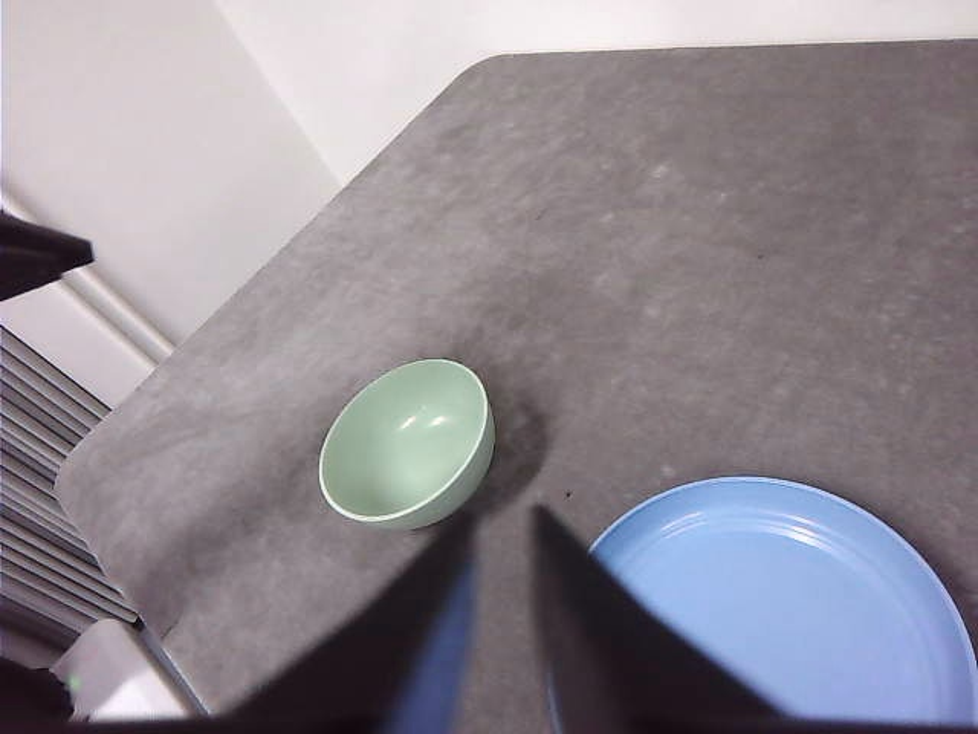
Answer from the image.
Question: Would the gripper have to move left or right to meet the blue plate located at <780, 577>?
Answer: Right.

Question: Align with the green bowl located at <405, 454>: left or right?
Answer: Left.

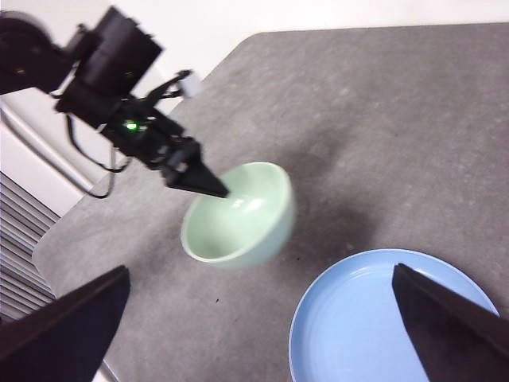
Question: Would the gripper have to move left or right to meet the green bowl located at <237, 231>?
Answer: Left.

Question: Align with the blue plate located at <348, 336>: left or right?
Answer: Right.

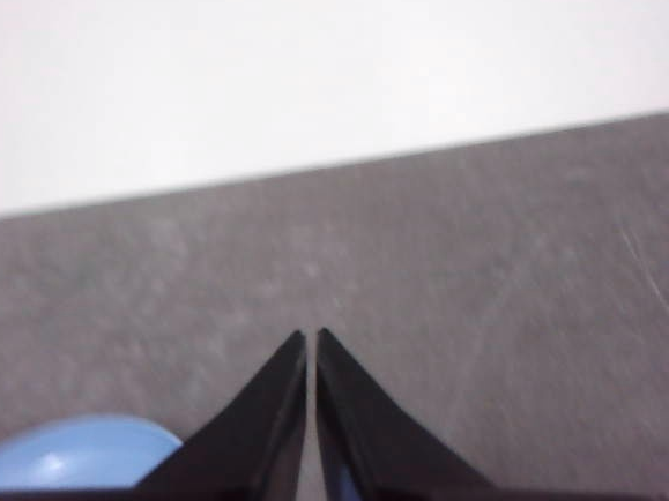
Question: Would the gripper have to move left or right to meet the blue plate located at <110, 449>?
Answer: Left.

